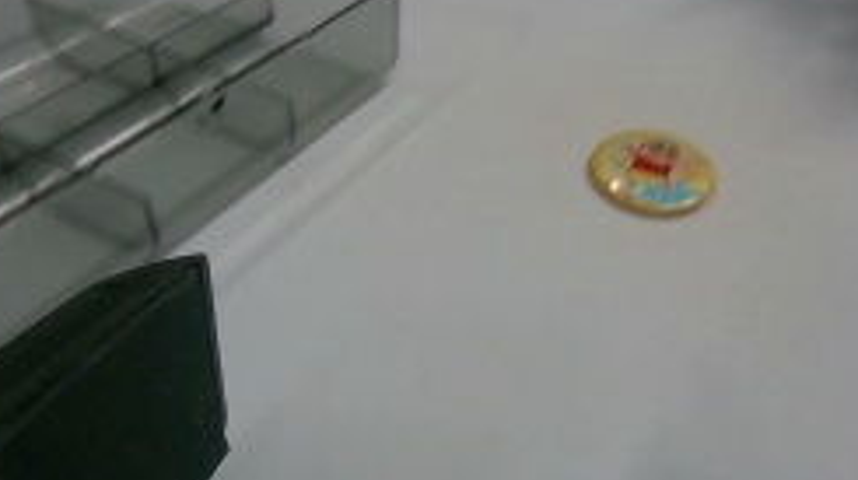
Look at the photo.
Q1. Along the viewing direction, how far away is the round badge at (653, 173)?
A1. It's 10.5 in away.

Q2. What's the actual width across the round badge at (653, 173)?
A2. Roughly 1.6 in.

